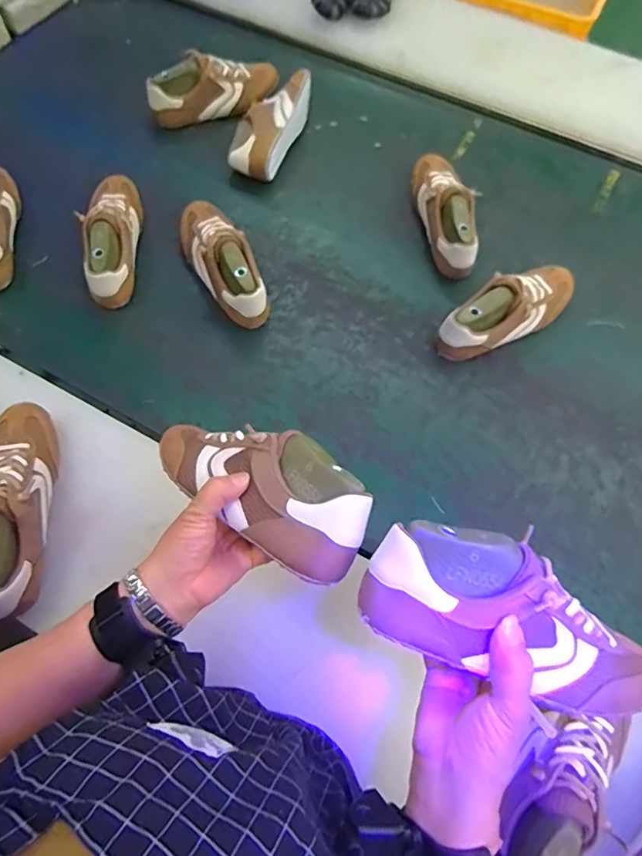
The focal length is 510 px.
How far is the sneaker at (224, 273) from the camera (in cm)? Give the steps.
Edges: (185, 207), (267, 319)
Real span across the line of sight ≈ 20.8 cm
Span in pixels = sqrt((267 - 185)^2 + (319 - 207)^2) = 139 px
Distance from the camera = focal length * real span / span in pixels = 510 * 20.8 / 139 = 76.3 cm
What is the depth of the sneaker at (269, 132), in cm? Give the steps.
Edges: (305, 68), (241, 174)
Real span across the line of sight ≈ 21.5 cm
Span in pixels = sqrt((305 - 241)^2 + (174 - 68)^2) = 124 px
Distance from the camera = focal length * real span / span in pixels = 510 * 21.5 / 124 = 88.4 cm
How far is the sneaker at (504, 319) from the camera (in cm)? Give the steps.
Edges: (436, 337), (574, 279)
Real span across the line of sight ≈ 21.6 cm
Span in pixels = sqrt((574 - 436)^2 + (337 - 279)^2) = 150 px
Distance from the camera = focal length * real span / span in pixels = 510 * 21.6 / 150 = 73.4 cm
